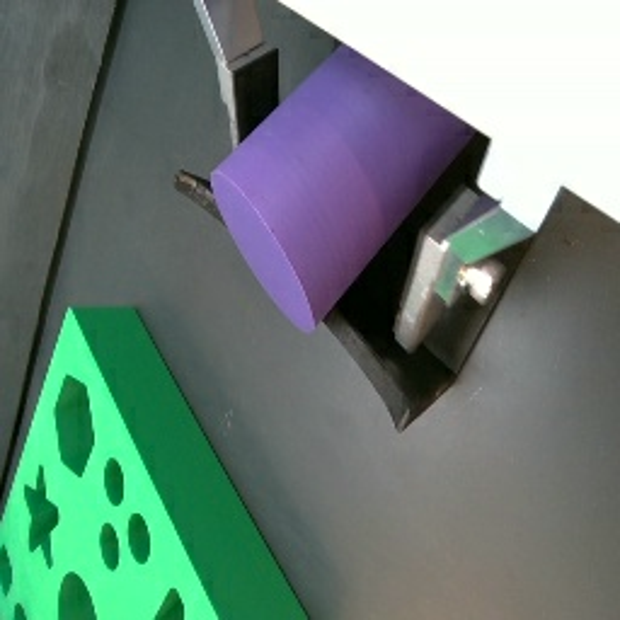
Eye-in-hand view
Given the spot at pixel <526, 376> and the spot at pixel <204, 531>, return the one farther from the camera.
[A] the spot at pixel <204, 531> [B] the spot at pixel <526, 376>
A

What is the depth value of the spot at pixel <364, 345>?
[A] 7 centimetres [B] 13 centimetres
B

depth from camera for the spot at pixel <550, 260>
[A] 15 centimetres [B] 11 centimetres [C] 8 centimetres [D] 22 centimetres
A

